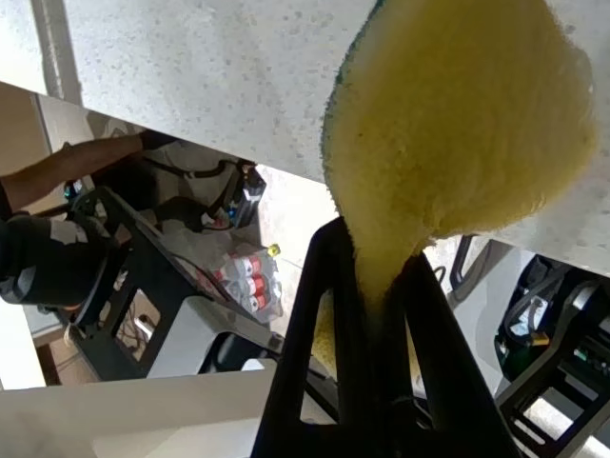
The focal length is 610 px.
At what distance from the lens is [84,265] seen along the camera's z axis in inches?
22.90

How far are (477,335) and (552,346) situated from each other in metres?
0.160

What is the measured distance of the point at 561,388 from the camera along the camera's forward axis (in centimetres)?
88.5

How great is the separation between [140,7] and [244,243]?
1.517 meters

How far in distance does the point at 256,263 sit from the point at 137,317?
129.9 cm

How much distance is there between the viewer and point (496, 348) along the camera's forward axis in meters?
1.014

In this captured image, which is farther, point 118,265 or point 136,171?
point 136,171

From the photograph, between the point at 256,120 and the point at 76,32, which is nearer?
the point at 256,120

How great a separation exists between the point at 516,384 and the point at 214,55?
70.8 cm

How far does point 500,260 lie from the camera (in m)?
1.018

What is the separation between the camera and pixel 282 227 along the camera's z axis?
1.805m

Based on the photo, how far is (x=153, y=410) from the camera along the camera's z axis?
1.122ft

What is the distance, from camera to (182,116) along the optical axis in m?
0.403

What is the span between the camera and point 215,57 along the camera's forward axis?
13.86 inches

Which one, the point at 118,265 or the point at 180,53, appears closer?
the point at 180,53

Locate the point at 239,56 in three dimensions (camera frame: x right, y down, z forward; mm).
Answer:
(-35, -92, 334)

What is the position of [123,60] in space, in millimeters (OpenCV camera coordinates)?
(-130, -120, 444)
